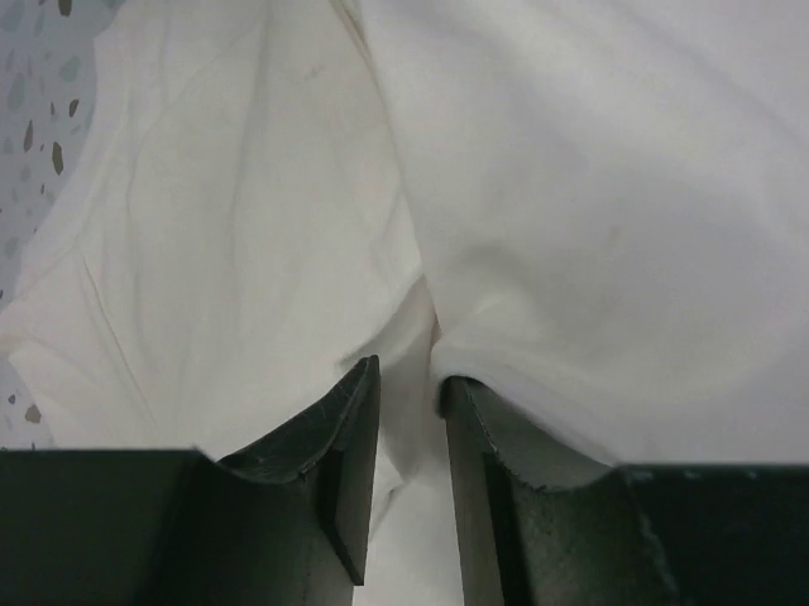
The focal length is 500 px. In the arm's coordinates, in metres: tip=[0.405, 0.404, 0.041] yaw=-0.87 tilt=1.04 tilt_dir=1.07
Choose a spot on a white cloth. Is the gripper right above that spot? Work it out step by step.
White cloth: pixel (604, 160)
Spot straight below the gripper: (420, 369)
Offset right in the picture ≈ 0.056 m
Offset up in the picture ≈ 0.057 m
Picture right, in the arm's axes = (cos(yaw), sin(yaw)) = (cos(-0.87), sin(-0.87)) = (0.645, -0.764)
Picture up, in the arm's axes = (-sin(yaw), cos(yaw)) = (0.764, 0.645)
Move = offset right · picture right + offset up · picture up = 0.056 · (0.645, -0.764) + 0.057 · (0.764, 0.645) = (0.080, -0.006) m
Goal = tip + move = (0.405, 0.404) + (0.080, -0.006) = (0.485, 0.398) m
Length of the move = √(0.080² + (-0.006)²) = 0.080 m
Lined up (within 0.02 m)? 0.080 ≥ 0.02, so no
